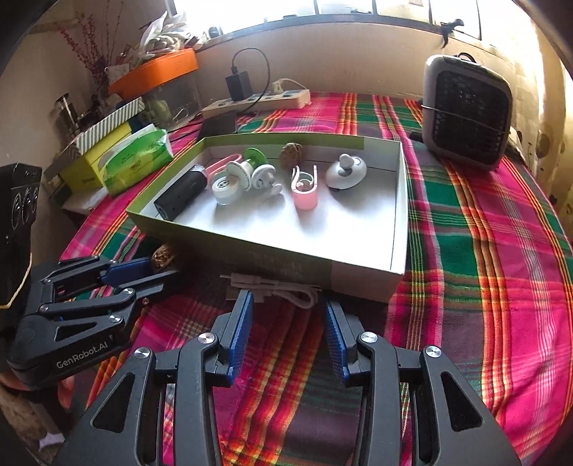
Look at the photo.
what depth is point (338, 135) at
About 19.6 centimeters.
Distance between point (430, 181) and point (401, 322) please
About 15.6 centimeters.
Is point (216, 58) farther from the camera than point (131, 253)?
Yep.
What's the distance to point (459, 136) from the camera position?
About 17.1 centimeters.
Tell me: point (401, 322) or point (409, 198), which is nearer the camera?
Point (401, 322).
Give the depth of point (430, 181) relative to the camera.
About 18.7 centimeters.
